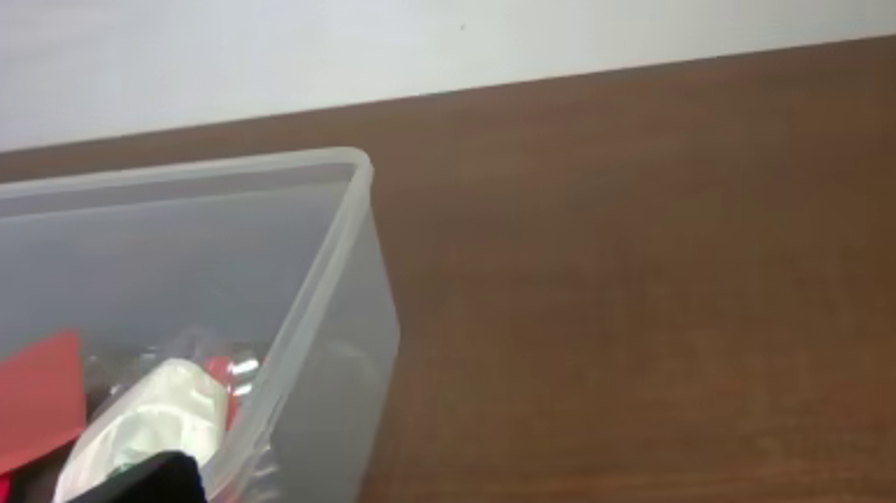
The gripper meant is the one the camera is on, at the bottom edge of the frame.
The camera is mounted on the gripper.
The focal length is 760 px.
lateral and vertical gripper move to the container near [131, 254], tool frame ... Left 20.9 cm, then down 9.7 cm
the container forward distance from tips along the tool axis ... 24.8 cm
